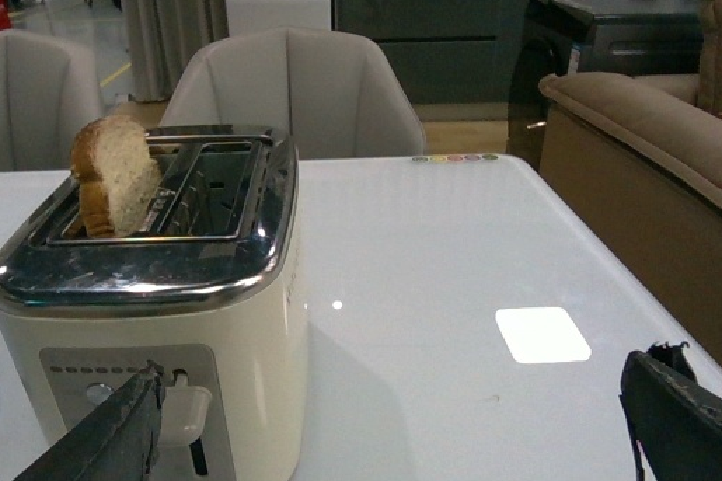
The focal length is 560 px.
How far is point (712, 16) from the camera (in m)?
1.499
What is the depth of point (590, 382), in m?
0.457
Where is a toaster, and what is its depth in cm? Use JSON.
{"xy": [154, 309], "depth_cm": 25.1}
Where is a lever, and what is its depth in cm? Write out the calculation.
Location: (184, 407)
Opposite edges: (177, 447), (190, 386)
Apparent size = sqrt((190 - 177)^2 + (447 - 386)^2) = 62 px
True size ≈ 2.9 cm
Distance from the camera = focal length * true size / apparent size = 560 * 2.9 / 62 = 26.2 cm
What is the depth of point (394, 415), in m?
0.432
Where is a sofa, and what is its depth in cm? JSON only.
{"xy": [659, 153], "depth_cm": 116.7}
